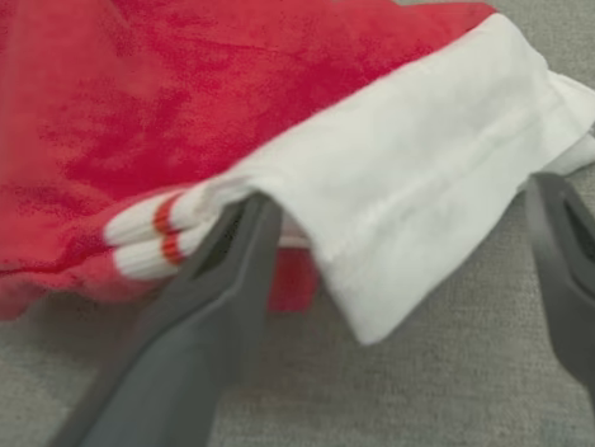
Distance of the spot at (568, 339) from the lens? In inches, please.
Maybe 3.4 in.
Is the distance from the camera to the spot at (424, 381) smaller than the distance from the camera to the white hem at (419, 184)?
no
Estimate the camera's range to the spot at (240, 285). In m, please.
The depth is 0.090 m.
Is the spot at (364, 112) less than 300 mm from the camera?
yes
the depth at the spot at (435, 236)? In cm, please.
Somewhere near 13.3 cm.
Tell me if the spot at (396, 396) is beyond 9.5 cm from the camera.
yes
